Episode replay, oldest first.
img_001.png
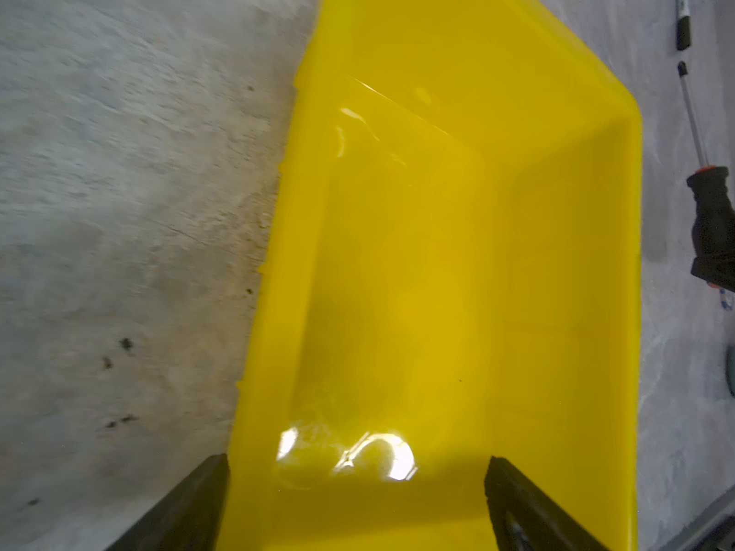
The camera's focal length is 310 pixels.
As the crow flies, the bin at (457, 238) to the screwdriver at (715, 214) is 10.6 in.
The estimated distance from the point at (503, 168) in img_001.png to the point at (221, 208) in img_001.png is 7.1 in.
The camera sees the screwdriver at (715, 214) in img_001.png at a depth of 10.8 in.
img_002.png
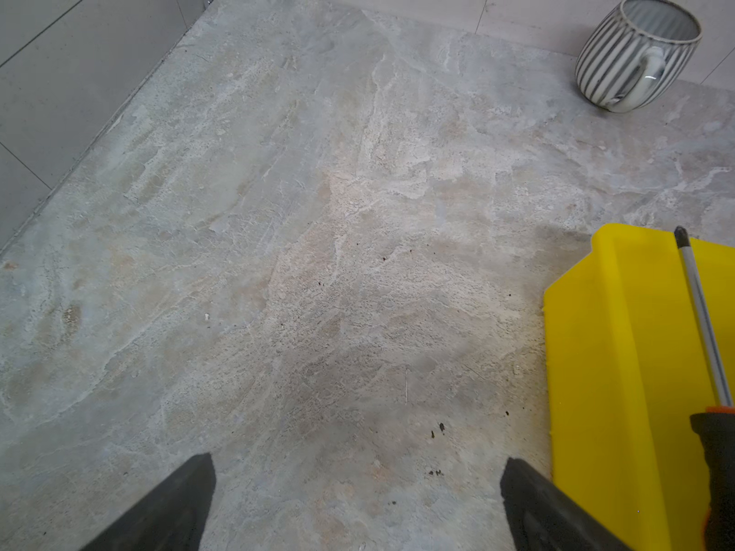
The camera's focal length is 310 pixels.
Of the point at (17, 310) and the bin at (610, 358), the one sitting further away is the point at (17, 310).
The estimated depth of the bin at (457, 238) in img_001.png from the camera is 7.5 in.
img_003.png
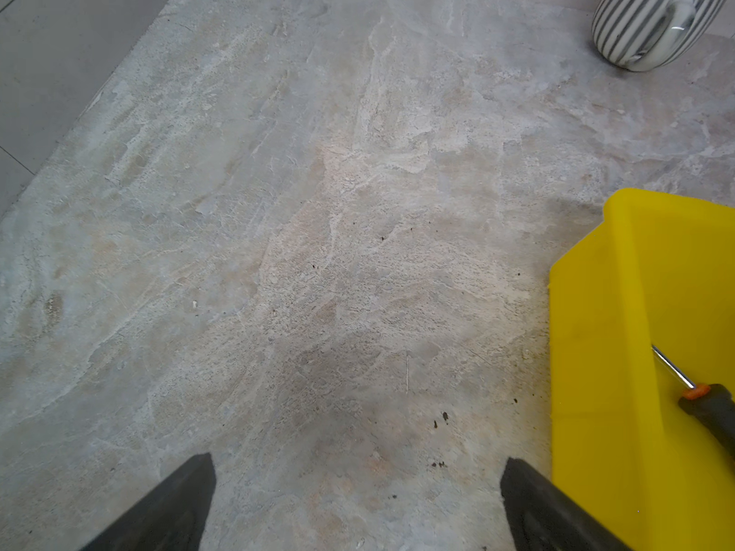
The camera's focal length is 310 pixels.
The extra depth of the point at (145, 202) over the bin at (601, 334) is 2.8 in.
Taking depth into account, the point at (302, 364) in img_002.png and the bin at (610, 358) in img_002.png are 7.2 in apart.
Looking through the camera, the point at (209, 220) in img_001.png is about 5.1 in away.
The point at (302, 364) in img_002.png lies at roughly 8.3 in from the camera.
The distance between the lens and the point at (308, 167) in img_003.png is 10.1 in.
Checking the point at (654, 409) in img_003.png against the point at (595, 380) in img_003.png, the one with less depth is the point at (654, 409) in img_003.png.
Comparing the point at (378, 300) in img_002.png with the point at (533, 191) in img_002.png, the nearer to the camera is the point at (378, 300) in img_002.png.
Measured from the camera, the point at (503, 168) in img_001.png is 8.3 in away.
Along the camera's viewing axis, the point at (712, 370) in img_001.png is 15.0 in out.
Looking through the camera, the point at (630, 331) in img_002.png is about 6.7 in away.
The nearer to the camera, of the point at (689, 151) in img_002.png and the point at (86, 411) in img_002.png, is the point at (86, 411) in img_002.png.
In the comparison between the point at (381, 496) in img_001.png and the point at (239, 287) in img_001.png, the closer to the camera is the point at (239, 287) in img_001.png.
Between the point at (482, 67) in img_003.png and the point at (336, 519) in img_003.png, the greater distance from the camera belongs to the point at (482, 67) in img_003.png.
